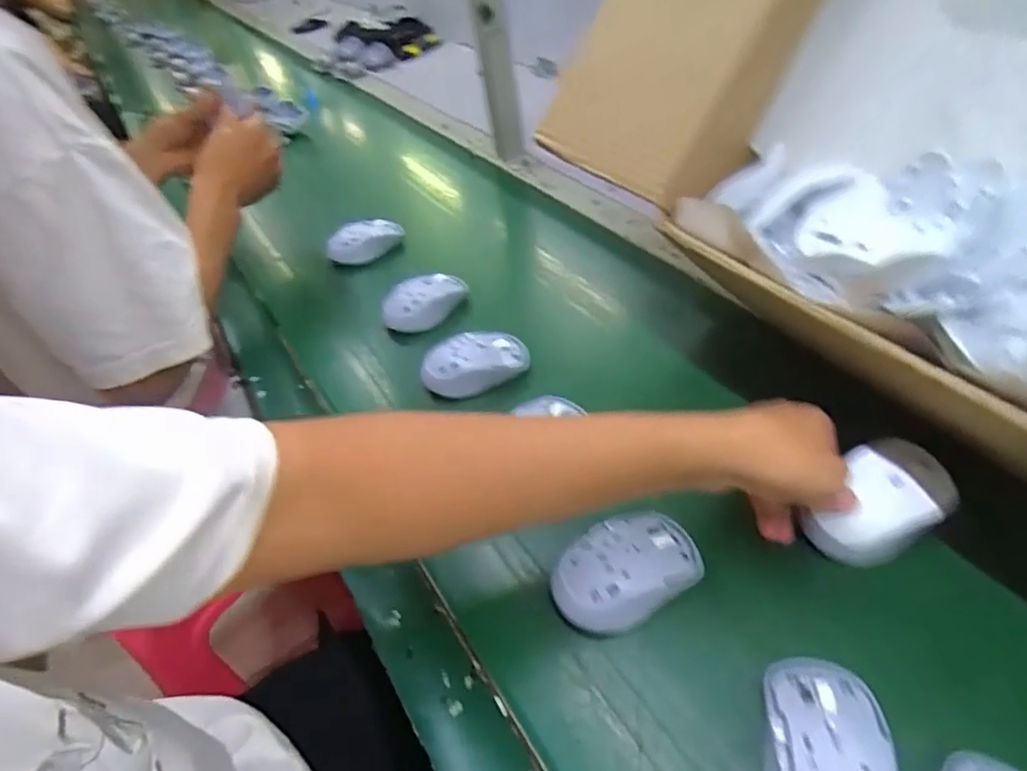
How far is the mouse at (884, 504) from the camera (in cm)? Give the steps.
Edges: (815, 548), (935, 458)
True size ≈ 10.1 cm
Size in the image = √((935 − 815)² + (548 − 458)²) = 150 px
Focal length ≈ 610 px
Depth = focal length × true size / size in the image = 610 × 10.1 / 150 = 41.1 cm
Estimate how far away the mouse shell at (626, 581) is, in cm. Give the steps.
Edges: (562, 616), (683, 528)
True size ≈ 10.2 cm
Size in the image = √((683 − 562)² + (616 − 528)²) = 150 px
Depth = focal length × true size / size in the image = 610 × 10.2 / 150 = 41.5 cm
